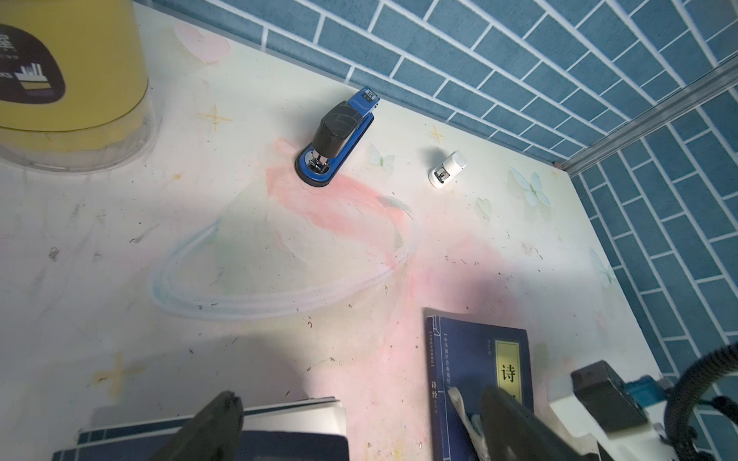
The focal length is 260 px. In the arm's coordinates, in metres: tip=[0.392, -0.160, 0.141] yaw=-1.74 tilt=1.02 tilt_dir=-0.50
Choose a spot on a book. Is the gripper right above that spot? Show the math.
Book: pixel (477, 354)
Spot straight below the gripper: (282, 388)
Gap right in the image ~ 0.193 m
Gap up in the image ~ 0.028 m
Image right, in the arm's axes = (cos(yaw), sin(yaw)) = (cos(-1.74), sin(-1.74)) = (-0.168, -0.986)
Image up, in the arm's axes = (-sin(yaw), cos(yaw)) = (0.986, -0.168)
Move = gap right * image right + gap up * image up = 0.193 * (-0.168, -0.986) + 0.028 * (0.986, -0.168) = (-0.005, -0.195) m
New position = tip + move = (0.392, -0.160) + (-0.005, -0.195) = (0.387, -0.355) m
Distance to move = sqrt((-0.005)**2 + (-0.195)**2) = 0.195 m
Lined up (within 0.02 m)? 0.195 >= 0.02, so no
